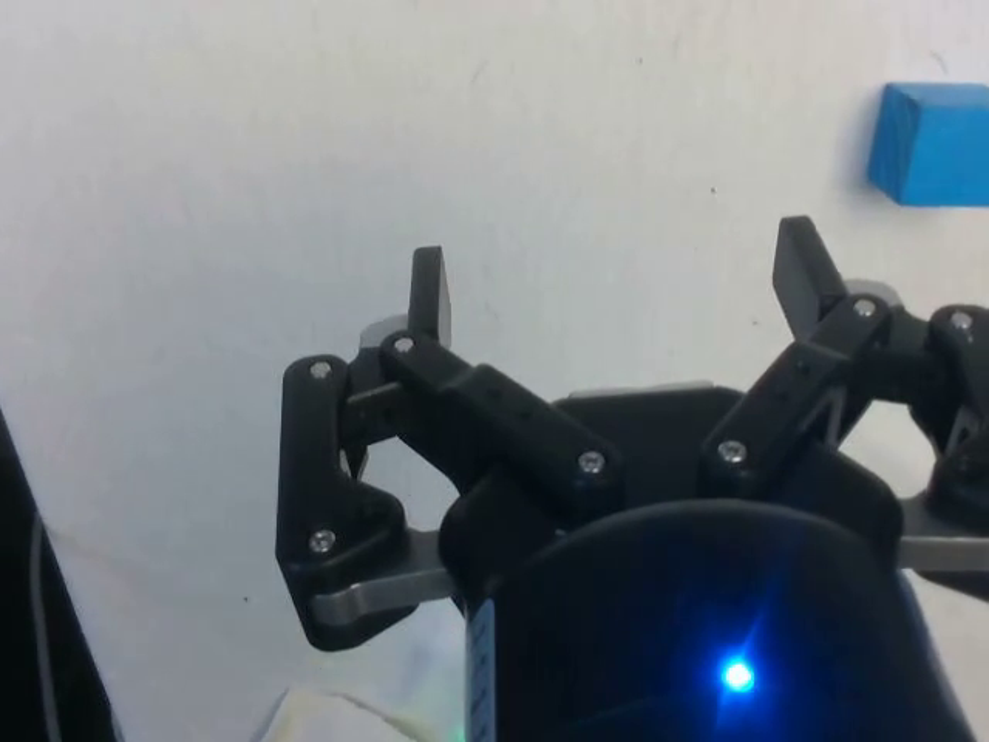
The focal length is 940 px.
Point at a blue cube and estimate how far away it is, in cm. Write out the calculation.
Pixel: (929, 161)
Opposite edges: (928, 84), (928, 206)
Size in pixels = 206 − 84 = 122 px
Actual size ≈ 6.1 cm
Depth = focal length × actual size ÷ size in pixels = 940 × 6.1 ÷ 122 = 47.0 cm
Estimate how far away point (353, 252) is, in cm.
52.3
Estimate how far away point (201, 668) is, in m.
0.685
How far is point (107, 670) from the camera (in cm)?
68.8
